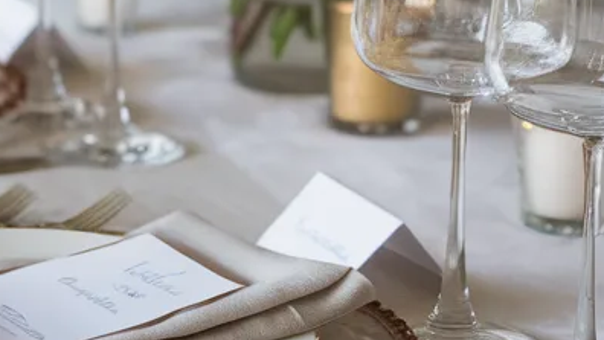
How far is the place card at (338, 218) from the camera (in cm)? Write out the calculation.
Edge pixels: (260, 236), (439, 273)
Physical size ~ 9.4 cm
Apparent size = sqrt((439 - 260)**2 + (273 - 236)**2) = 183 px
Focal length ~ 2130 px
Distance from the camera = focal length * physical size / apparent size = 2130 * 9.4 / 183 = 109.4 cm
